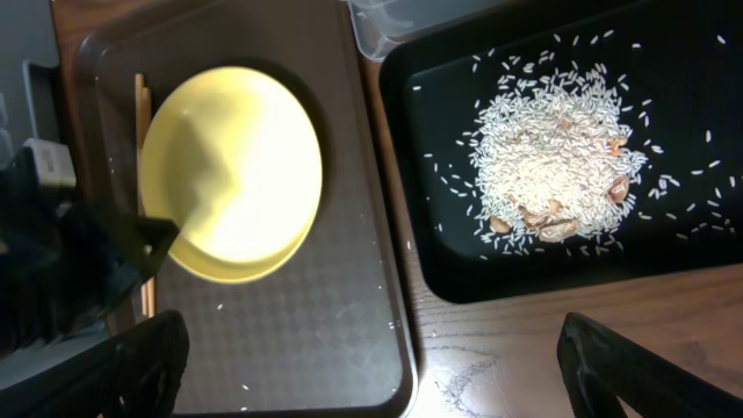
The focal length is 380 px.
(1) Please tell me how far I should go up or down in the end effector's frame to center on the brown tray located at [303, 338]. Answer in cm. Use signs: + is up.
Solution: -17.3
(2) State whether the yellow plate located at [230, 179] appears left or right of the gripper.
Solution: left
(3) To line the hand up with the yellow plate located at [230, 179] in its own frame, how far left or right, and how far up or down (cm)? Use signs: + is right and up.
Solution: -12.9, -5.0
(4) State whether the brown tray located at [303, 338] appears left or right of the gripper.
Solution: left
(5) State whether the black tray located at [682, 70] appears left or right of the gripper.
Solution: right
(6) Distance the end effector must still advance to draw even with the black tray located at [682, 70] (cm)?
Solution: 19.4
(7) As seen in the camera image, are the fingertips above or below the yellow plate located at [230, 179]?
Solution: Below.
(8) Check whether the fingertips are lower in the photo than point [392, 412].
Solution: No.
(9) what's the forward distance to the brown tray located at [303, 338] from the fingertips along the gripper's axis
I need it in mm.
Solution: 183
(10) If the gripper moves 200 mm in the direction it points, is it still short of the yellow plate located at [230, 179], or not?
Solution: Yes.
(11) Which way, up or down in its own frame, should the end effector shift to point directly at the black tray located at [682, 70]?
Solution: up
